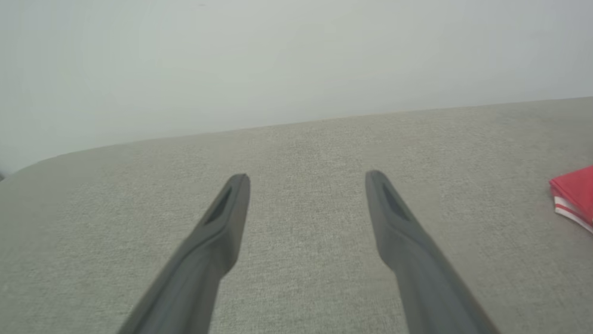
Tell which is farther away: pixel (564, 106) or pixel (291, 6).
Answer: pixel (291, 6)
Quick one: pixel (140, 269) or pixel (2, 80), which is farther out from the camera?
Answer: pixel (2, 80)
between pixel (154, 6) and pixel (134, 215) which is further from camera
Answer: pixel (154, 6)
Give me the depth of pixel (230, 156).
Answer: 14.1 inches
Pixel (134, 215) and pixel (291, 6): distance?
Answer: 16.3 inches
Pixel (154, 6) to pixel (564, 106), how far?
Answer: 26.4 inches
